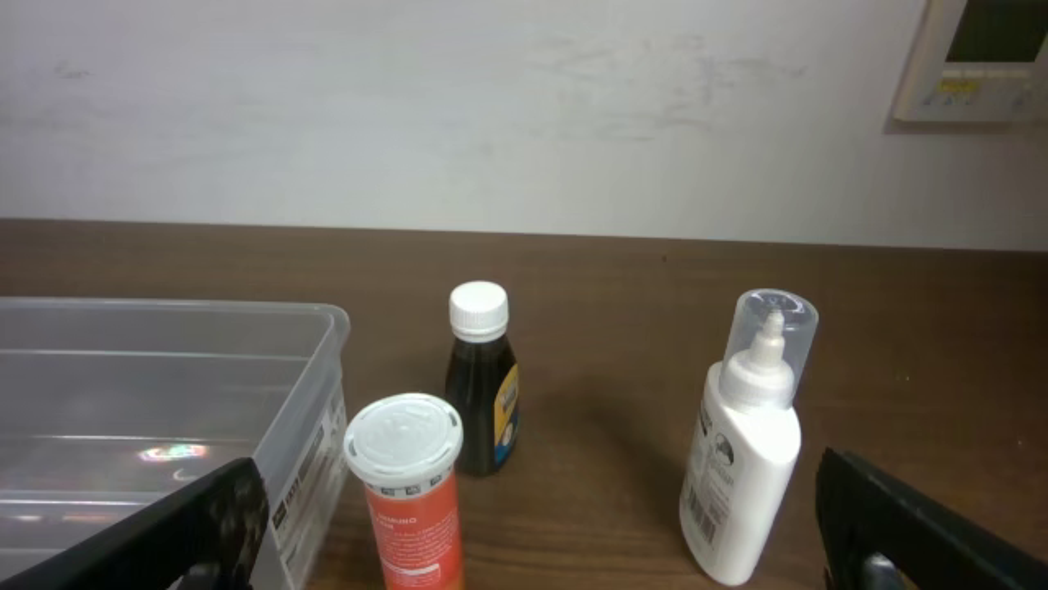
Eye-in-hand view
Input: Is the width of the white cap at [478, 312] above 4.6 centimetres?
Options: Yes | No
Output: No
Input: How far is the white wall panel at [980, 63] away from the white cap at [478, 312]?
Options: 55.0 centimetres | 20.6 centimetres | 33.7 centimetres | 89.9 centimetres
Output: 55.0 centimetres
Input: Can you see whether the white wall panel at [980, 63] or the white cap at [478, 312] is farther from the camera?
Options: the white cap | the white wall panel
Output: the white wall panel
